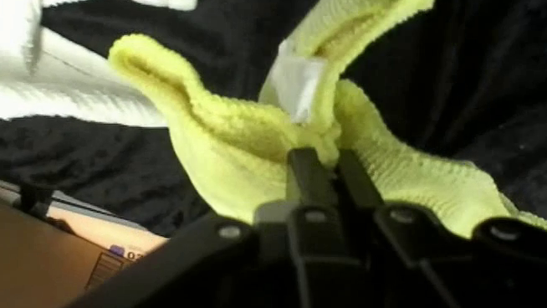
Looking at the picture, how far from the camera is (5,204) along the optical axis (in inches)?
34.57

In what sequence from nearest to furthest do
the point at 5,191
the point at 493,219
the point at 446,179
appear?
the point at 493,219, the point at 446,179, the point at 5,191

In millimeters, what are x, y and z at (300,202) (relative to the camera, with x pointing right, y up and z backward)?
(6, -11, -139)

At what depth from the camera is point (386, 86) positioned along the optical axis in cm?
35.6

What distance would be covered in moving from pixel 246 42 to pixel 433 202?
0.20 metres

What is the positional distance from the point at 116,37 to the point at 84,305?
10.76 inches

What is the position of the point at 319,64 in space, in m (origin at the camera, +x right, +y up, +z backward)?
(0.013, 0.026, -0.176)

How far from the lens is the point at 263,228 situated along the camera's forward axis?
0.437 feet

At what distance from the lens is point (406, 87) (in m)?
0.36

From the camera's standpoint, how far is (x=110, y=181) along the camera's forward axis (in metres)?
0.41

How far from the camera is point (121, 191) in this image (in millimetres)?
415

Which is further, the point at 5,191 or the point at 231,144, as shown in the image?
the point at 5,191

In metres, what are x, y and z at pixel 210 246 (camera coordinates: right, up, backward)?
(-0.012, -0.017, -0.115)

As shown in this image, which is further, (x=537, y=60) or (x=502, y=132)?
(x=502, y=132)

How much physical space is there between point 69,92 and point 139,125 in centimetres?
6.0

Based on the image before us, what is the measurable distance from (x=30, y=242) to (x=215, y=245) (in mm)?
820

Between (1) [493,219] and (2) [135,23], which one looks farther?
(2) [135,23]

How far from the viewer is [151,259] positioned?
11.1 cm

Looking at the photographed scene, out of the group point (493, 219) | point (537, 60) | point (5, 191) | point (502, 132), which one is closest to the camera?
point (493, 219)

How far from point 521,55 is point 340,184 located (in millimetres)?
225

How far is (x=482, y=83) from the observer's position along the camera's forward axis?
353mm

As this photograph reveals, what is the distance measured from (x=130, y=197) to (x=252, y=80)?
0.416ft

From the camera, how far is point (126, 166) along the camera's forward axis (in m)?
0.40
